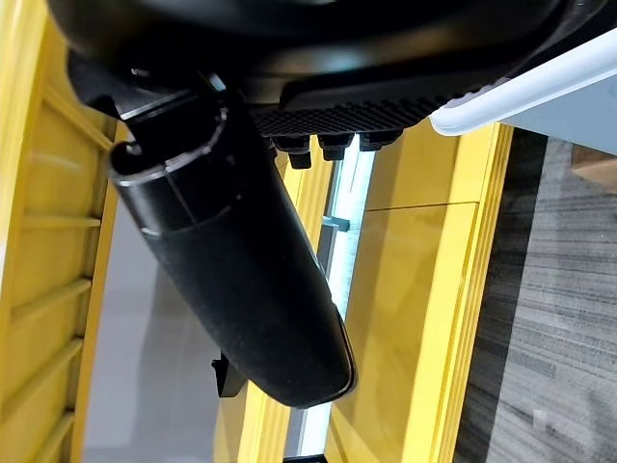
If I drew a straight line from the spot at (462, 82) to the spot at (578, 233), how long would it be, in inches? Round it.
30 in.
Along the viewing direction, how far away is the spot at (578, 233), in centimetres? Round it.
60 cm.
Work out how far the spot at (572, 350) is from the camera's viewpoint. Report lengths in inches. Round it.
23 in.
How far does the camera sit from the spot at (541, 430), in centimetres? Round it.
59 cm.
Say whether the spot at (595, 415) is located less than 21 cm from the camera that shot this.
Nope.
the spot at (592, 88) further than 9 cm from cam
Yep.
